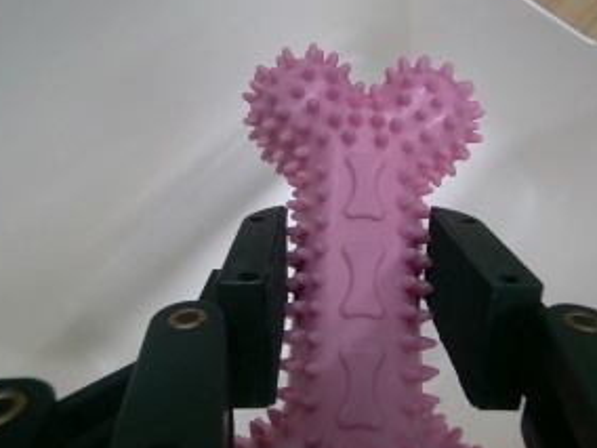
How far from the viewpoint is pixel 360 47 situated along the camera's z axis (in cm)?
26.0

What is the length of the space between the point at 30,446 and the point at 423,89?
84 mm

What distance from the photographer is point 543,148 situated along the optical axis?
0.23m

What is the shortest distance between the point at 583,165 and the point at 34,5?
22.6 centimetres

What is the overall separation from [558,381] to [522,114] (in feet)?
0.66

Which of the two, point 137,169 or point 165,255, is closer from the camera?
point 137,169

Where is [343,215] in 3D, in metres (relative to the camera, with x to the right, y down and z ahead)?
(0.008, -0.002, 0.083)

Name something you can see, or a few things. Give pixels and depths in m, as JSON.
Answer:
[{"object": "pink spiky rubber bone", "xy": [362, 272], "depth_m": 0.079}]

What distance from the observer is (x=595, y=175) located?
20.0 centimetres

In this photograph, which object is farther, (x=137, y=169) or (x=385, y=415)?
(x=137, y=169)

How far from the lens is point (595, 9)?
16.8 cm

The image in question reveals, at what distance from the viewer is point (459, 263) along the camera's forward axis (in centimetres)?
7.9

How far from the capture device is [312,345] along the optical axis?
77mm

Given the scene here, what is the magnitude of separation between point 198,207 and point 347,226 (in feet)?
0.57

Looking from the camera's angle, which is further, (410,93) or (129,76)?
(129,76)

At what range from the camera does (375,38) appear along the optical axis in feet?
0.84

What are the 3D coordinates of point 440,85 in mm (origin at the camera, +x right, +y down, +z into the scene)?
(28, -28, 90)

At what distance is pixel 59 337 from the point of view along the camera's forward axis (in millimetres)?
214
